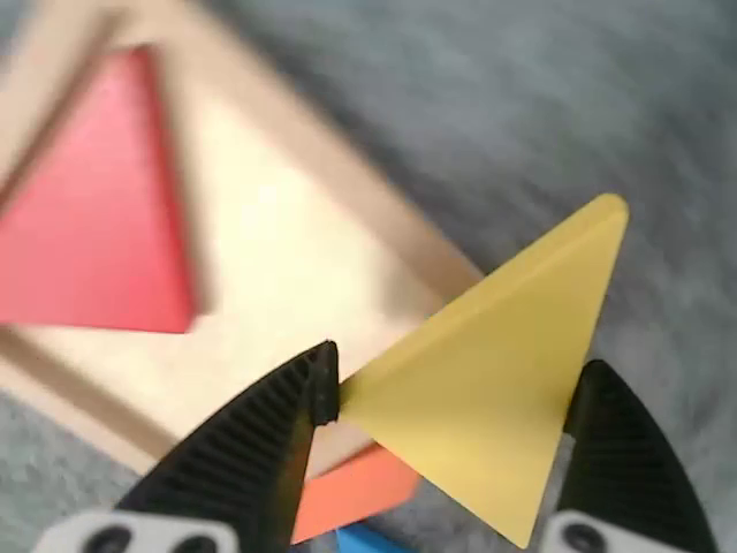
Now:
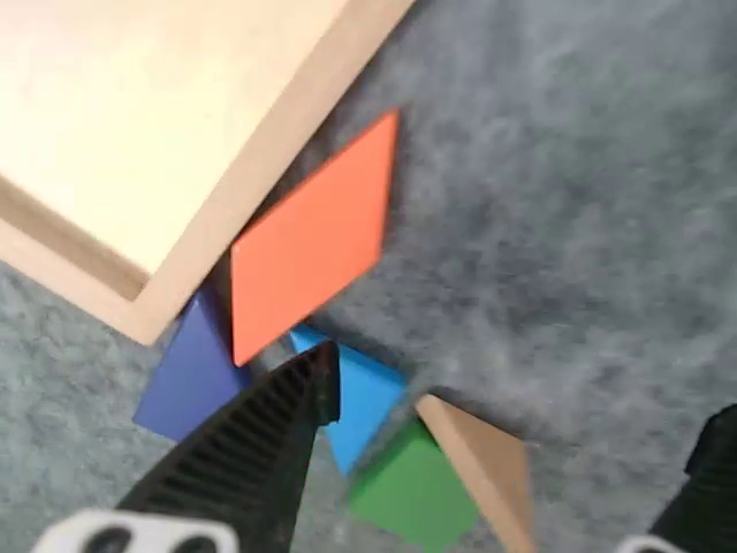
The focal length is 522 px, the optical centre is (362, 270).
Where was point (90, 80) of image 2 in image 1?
[221, 349]
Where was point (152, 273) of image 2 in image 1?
hidden
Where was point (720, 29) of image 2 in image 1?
[695, 372]
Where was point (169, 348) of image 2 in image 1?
hidden
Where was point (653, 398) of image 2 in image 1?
out of view
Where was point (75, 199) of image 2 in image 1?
[192, 416]
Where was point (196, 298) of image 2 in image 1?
hidden
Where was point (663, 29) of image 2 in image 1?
[653, 368]
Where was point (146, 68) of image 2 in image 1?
[265, 348]
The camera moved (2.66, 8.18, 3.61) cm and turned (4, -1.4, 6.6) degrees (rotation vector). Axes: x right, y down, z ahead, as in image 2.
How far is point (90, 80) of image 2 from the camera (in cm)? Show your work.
In image 1: (221, 349)
Lens distortion: small
Corrected for the turn = (221, 349) rotated by (-4, 1.4, -6.6) degrees = (245, 401)
Shift in y = 401 - 80 = 321 px
Pixels from centre = 401 - 270 = 131 px
Depth = (focal length * move down - pixels from centre * move ahead) / shift = (522 * 8.18 - 131 * 3.61) / 321 = (4269.96 - 472.91) / 321 = 3797.05 / 321 = 11.8 cm
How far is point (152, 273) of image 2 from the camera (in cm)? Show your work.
In image 1: hidden, so can't triangulate
Depth ≈ 13.7 cm
